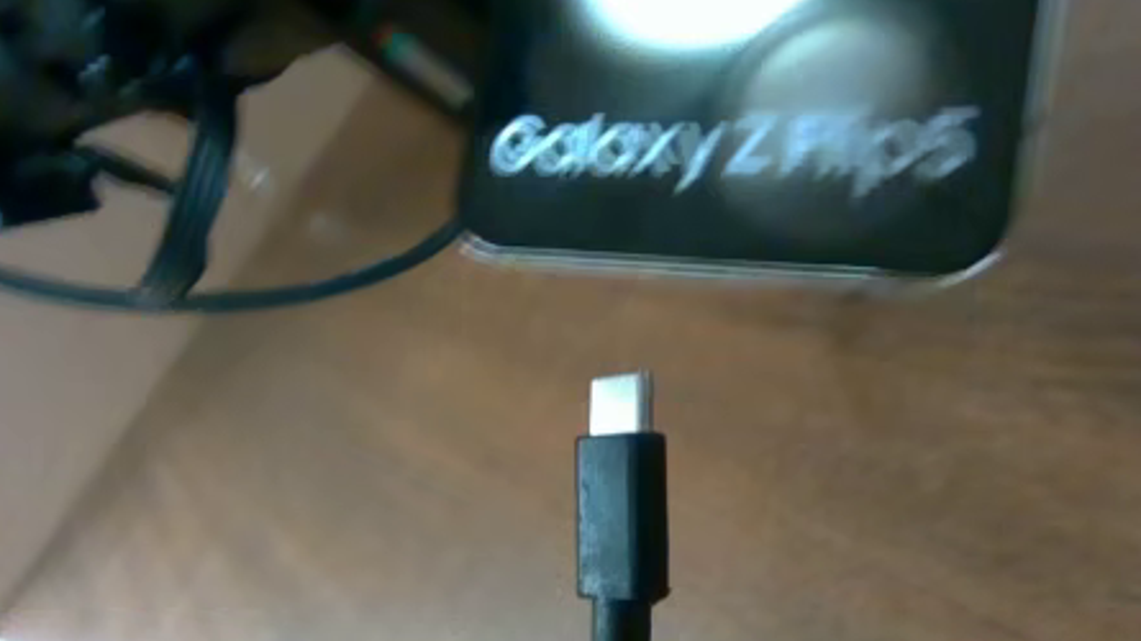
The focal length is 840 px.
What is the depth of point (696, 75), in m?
0.100
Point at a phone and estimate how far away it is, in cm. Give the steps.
Pixel: (760, 108)
Endpoints: (475, 115), (1039, 115)
Span in the image = 1039 − 475 = 564 px
True span ≈ 6.9 cm
Depth = focal length × true span / span in the image = 840 × 6.9 / 564 = 10.3 cm
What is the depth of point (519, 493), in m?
0.323
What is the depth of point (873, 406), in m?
0.243
